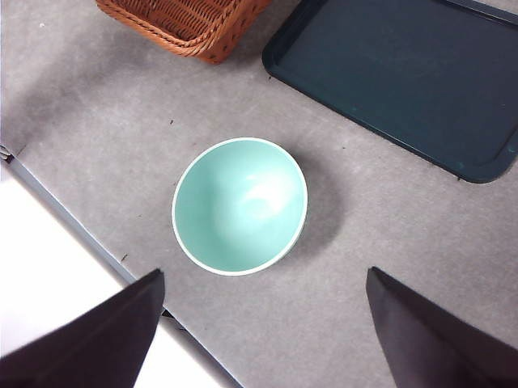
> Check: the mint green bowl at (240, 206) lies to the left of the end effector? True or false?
true
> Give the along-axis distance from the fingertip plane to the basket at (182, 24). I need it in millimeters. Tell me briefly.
About 392 mm.
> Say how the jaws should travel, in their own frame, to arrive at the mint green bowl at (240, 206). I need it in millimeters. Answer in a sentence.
Move the gripper 25 mm left, 70 mm down and 226 mm forward.
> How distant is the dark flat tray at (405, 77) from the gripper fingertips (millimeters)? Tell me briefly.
Approximately 304 mm.
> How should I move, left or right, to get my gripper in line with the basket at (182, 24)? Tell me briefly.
That's left.
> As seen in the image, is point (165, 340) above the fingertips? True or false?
False.
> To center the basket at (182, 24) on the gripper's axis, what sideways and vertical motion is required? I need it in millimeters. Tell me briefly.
Move the gripper 102 mm left and 102 mm up.
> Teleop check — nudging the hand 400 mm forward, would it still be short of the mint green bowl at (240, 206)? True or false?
false
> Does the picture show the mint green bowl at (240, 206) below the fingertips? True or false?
False.
